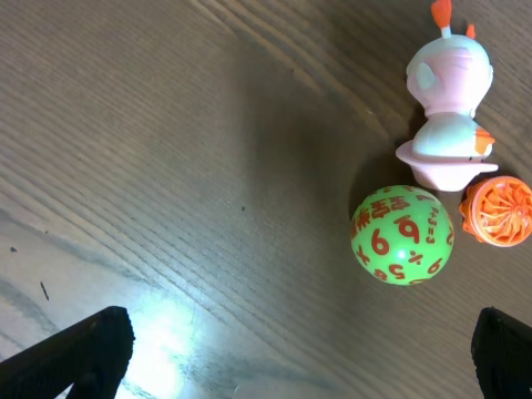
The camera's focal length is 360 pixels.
The pink-and-white duck-like toy at (450, 70) is the goal: which vertical direction on screen gets the orange disc at (499, 205) there?
=> up
So if the orange disc at (499, 205) were to go to where the green ball at (402, 227) is, what's that move in the camera's left/right, up/down and forward/back? (in centimeters) Roughly is fine.
=> 9 centimeters left; 1 centimeter down; 5 centimeters back
Looking at this wrist camera image, in which direction, left or right, would the pink-and-white duck-like toy at (450, 70) have to be shifted to sit in line with the gripper?
=> left
Would the fingertips overshoot the pink-and-white duck-like toy at (450, 70) if the gripper advanced 26 centimeters? True or false?
=> true
